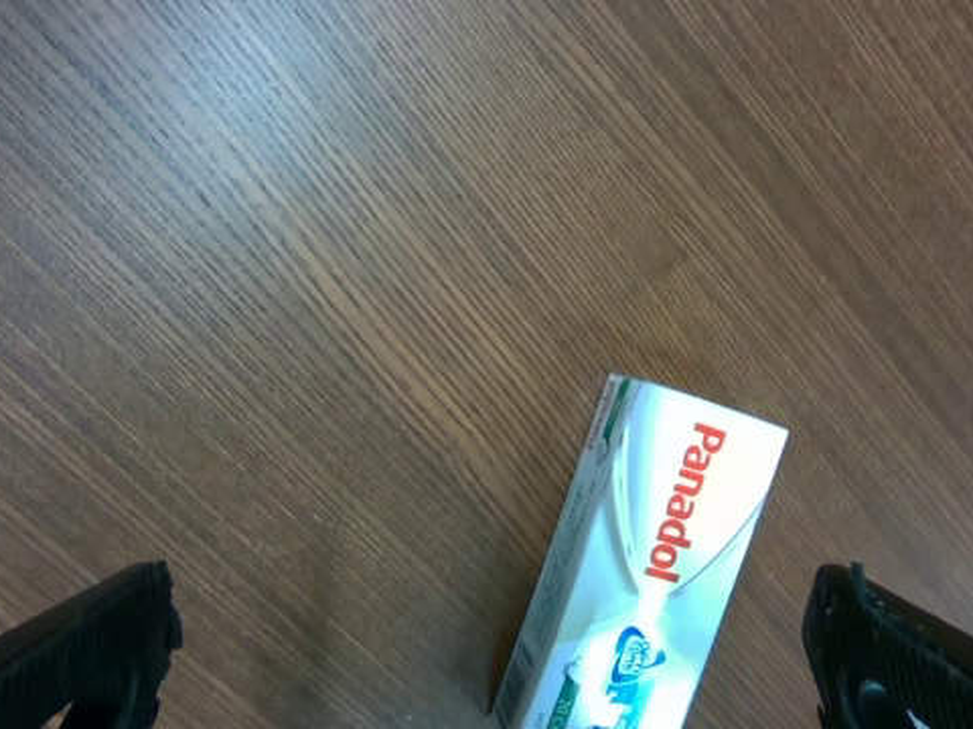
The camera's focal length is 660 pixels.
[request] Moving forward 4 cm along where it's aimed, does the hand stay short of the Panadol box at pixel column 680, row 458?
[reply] Yes
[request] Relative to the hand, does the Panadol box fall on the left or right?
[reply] Right
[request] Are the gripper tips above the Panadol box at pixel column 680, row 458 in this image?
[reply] No
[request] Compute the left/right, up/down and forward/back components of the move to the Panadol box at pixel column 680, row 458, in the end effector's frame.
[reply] Right: 5.4 cm, down: 3.5 cm and forward: 8.8 cm
